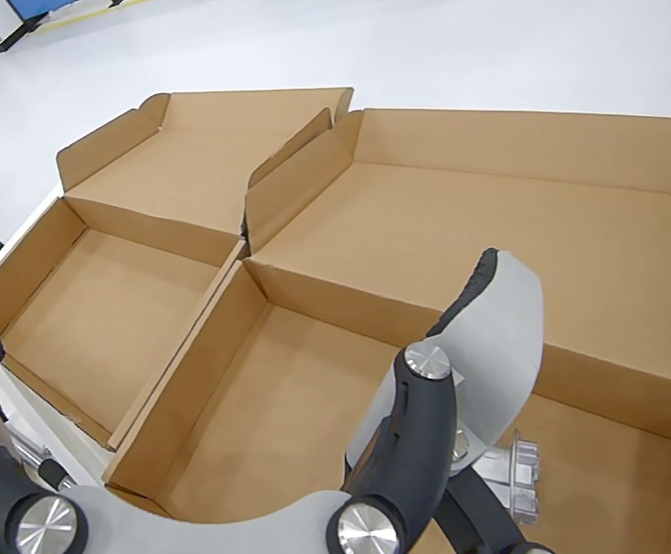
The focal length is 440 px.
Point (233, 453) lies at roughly 365 millimetres from the camera.
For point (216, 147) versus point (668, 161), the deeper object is point (216, 147).
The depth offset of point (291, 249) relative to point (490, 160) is -61 millimetres.
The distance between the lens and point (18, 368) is 444 millimetres.
